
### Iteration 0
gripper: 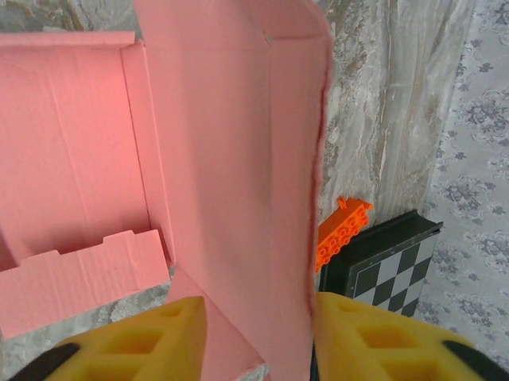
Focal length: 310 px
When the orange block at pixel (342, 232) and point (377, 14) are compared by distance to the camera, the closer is point (377, 14).
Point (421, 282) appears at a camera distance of 46.6 cm.

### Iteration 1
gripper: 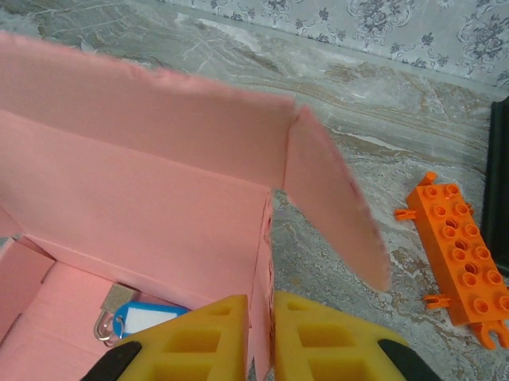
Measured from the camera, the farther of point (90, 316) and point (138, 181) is point (90, 316).
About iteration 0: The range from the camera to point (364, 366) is 5.5 cm.

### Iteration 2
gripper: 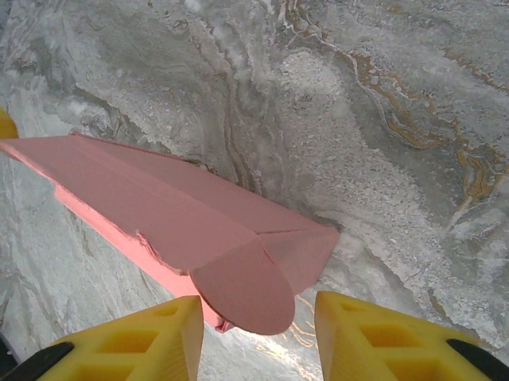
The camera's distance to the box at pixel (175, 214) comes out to 12.2 cm.
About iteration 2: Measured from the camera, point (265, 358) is 21.9 cm away.
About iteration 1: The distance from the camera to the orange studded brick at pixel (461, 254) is 20.2 cm.
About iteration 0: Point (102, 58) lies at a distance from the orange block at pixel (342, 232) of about 28.0 cm.
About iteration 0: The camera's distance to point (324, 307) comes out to 8.0 cm.
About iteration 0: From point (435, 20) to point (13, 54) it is 37.4 cm.
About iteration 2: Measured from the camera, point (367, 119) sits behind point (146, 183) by 6.0 cm.
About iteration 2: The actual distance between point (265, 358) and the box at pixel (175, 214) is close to 15.2 cm.
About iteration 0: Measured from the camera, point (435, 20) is 32.6 cm away.
